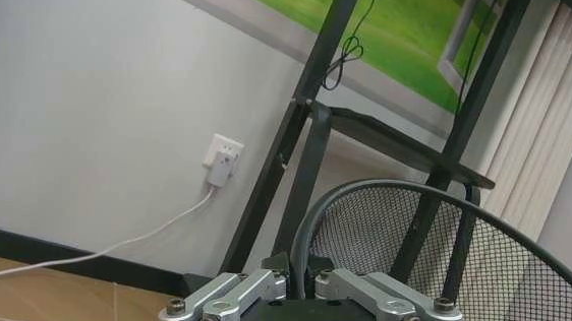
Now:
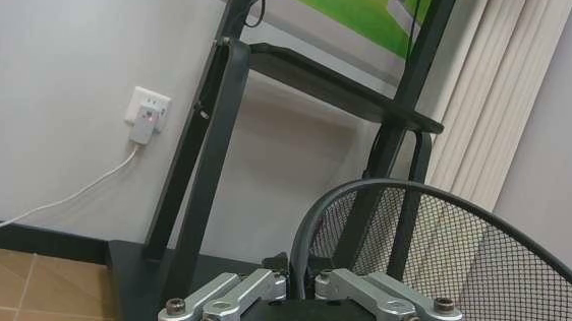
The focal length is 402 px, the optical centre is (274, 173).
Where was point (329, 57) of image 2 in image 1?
[384, 110]
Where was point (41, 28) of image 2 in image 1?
[141, 82]
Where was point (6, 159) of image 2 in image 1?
[99, 197]
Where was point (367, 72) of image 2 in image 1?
[418, 125]
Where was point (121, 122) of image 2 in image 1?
[199, 166]
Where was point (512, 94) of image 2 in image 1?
[552, 150]
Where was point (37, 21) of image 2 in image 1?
[138, 76]
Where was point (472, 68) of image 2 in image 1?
[517, 125]
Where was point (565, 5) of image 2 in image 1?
out of view
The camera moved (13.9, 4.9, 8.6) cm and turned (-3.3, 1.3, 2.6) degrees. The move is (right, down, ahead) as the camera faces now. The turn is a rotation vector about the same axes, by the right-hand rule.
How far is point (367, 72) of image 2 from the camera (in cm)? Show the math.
Match in image 1: (418, 125)
Lens distortion: small
Without the rotation = (418, 125) rotated by (3.3, -1.3, -2.6) degrees = (406, 95)
Disparity in x = 406 - 367 = 39 px
Pixels from centre = 406 - 274 = 132 px
Depth = (focal length * move right - pixels from centre * move ahead) / disparity = (402 * 13.9 - 132 * 8.6) / 39 = (5587.8 - 1135.2) / 39 = 4452.6 / 39 = 114.2 cm
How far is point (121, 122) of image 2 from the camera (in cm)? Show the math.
Match in image 1: (199, 166)
Lens distortion: small
Without the rotation = (199, 166) rotated by (3.3, -1.3, -2.6) degrees = (189, 146)
Disparity in x = 189 - 121 = 68 px
Pixels from centre = 189 - 274 = -85 px
Depth = (focal length * move right - pixels from centre * move ahead) / disparity = (402 * 13.9 - (-85) * 8.6) / 68 = (5587.8 - (-731)) / 68 = 6318.8 / 68 = 92.9 cm
